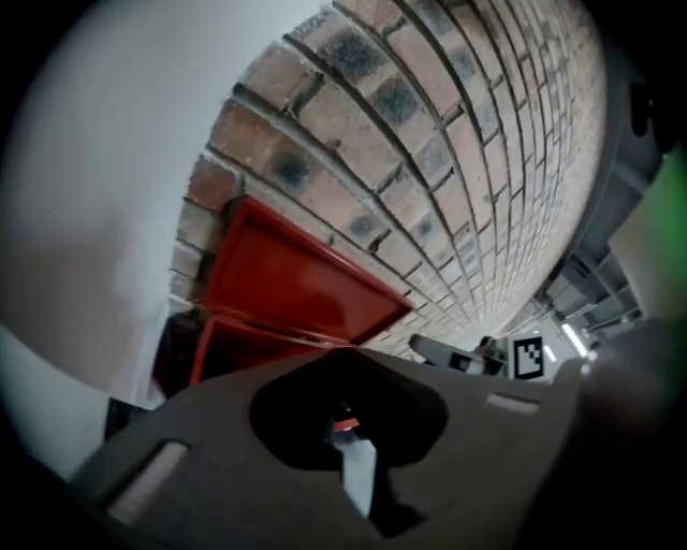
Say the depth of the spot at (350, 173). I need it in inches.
6.3 in
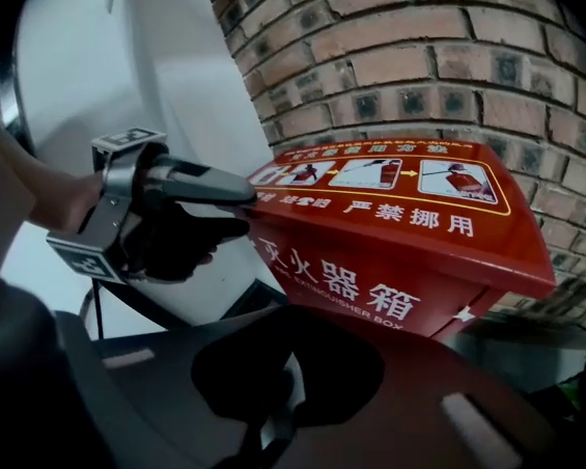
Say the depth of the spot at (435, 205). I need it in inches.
3.2 in
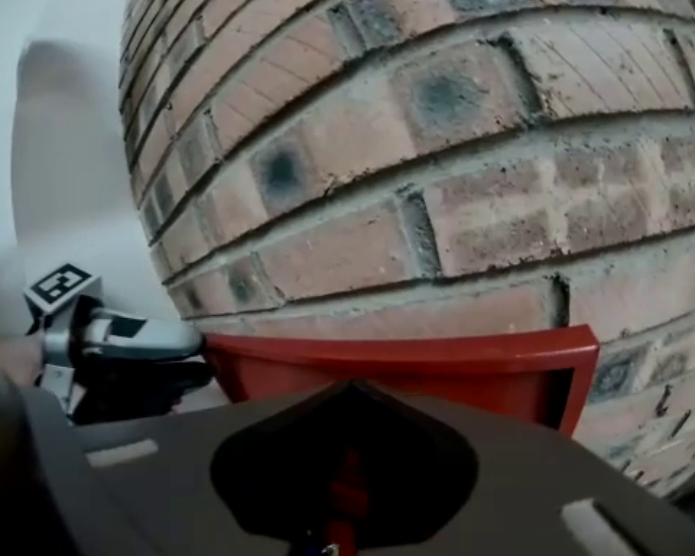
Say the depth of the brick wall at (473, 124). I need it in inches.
3.0 in
